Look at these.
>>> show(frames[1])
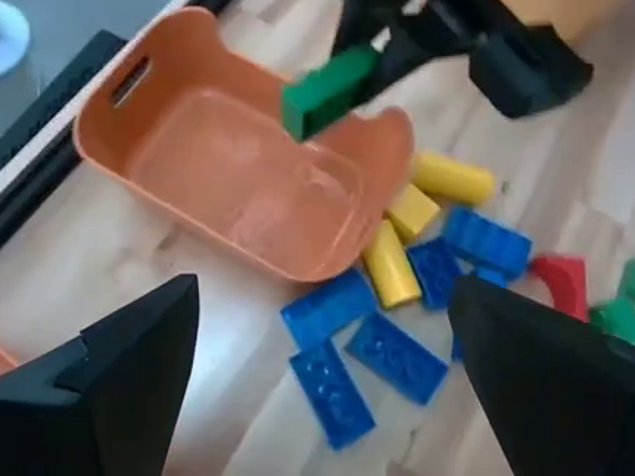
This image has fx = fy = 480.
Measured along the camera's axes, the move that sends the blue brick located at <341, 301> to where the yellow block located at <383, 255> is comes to 32 mm right, 32 mm up and 7 mm forward.
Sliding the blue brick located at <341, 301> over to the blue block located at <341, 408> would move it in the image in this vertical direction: down.
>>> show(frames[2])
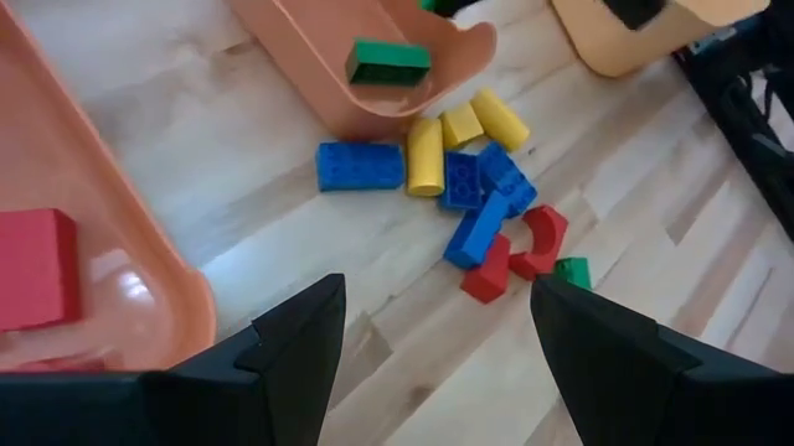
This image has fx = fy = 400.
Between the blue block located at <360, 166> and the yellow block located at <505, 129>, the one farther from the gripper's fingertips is the yellow block.
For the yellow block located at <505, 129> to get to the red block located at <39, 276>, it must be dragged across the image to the left.
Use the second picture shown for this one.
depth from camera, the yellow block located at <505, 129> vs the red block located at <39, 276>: farther
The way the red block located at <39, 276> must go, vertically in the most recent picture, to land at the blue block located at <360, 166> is up.
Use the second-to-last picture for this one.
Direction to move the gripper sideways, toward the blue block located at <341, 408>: right.
